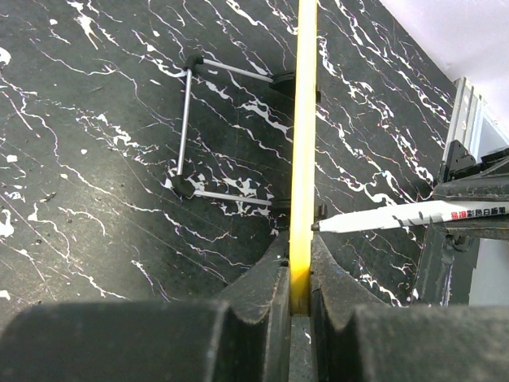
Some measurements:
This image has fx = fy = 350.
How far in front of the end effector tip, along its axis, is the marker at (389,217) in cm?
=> 1.0
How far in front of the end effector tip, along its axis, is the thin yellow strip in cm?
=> 2.9
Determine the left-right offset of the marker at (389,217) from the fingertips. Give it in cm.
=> right 3.9
